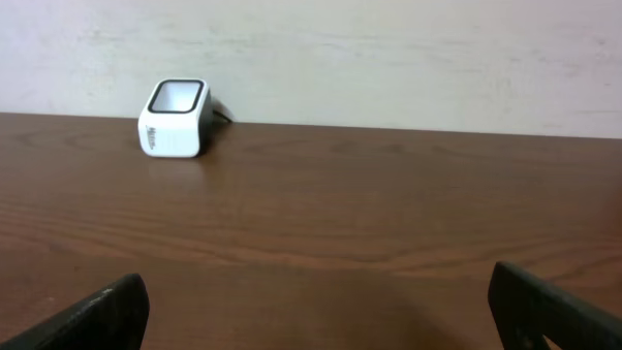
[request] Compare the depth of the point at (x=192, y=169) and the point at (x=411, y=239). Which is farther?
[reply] the point at (x=192, y=169)
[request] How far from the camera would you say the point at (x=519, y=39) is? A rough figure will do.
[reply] 50 cm
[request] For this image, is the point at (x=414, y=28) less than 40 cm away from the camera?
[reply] no
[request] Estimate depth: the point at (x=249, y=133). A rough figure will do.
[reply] 57 cm
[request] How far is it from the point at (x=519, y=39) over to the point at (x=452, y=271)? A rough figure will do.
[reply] 39 cm
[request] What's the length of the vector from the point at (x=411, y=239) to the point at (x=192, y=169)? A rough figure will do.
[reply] 30 cm
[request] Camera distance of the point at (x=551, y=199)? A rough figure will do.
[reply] 41 cm
